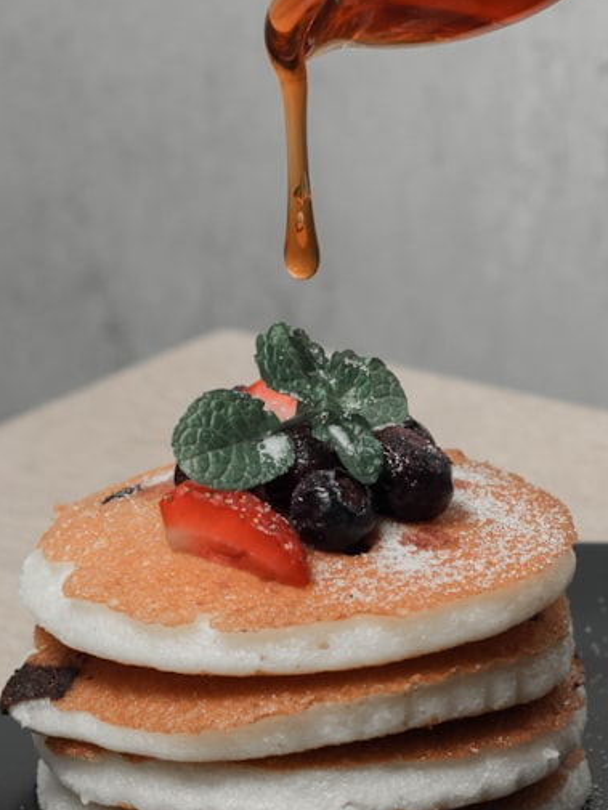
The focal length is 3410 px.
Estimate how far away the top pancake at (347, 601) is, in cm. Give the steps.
Endpoints: (21, 583), (575, 559)
Actual size ≈ 9.9 cm
Apparent size = sqrt((575 - 21)^2 + (583 - 559)^2) = 555 px
Depth = focal length * actual size / apparent size = 3410 * 9.9 / 555 = 60.8 cm
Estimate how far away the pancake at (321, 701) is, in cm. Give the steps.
Endpoints: (0, 701), (569, 672)
Actual size ≈ 10.2 cm
Apparent size = sqrt((569 - 0)^2 + (701 - 672)^2) = 570 px
Depth = focal length * actual size / apparent size = 3410 * 10.2 / 570 = 61.0 cm
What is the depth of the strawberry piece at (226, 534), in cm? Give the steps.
Endpoints: (159, 505), (306, 553)
Actual size ≈ 2.8 cm
Apparent size = sqrt((306 - 159)^2 + (553 - 505)^2) = 155 px
Depth = focal length * actual size / apparent size = 3410 * 2.8 / 155 = 61.6 cm
